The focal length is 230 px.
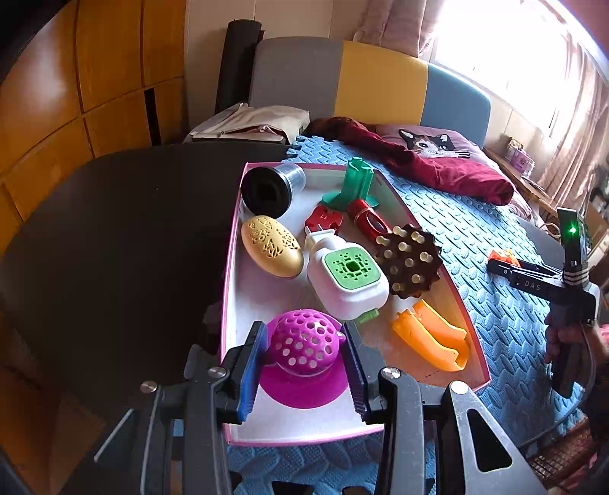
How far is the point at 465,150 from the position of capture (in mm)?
601

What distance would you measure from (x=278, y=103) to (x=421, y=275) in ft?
3.231

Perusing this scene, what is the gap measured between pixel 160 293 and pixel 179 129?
1.300m

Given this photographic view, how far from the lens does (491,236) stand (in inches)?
12.10

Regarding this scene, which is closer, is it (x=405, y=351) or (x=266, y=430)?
(x=266, y=430)

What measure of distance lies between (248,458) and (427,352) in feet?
0.490

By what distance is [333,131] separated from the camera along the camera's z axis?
0.619 m

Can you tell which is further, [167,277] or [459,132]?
[459,132]

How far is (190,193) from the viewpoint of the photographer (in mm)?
310

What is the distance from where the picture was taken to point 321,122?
0.689 metres

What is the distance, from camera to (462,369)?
13.7 centimetres

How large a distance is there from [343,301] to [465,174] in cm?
42.9

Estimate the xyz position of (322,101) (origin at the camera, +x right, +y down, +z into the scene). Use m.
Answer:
(0.085, -0.688, 0.802)

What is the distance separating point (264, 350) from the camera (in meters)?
0.105

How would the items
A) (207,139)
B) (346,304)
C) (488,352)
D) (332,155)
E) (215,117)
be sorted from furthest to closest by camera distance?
(215,117)
(207,139)
(332,155)
(488,352)
(346,304)

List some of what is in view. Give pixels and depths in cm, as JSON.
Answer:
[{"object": "pink-rimmed white tray", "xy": [230, 289], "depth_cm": 16.7}, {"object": "magenta perforated dome toy", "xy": [305, 345], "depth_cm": 9.9}, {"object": "red car", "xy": [367, 221], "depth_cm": 23.5}, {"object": "green stand", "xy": [356, 185], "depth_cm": 25.2}, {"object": "cat pillow", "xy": [430, 143], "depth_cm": 67.3}, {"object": "black cylinder", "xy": [267, 192], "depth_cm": 23.3}]

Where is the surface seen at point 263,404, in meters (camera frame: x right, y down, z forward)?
(-0.026, 0.091, 0.134)

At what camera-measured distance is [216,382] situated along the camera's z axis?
2.71 inches
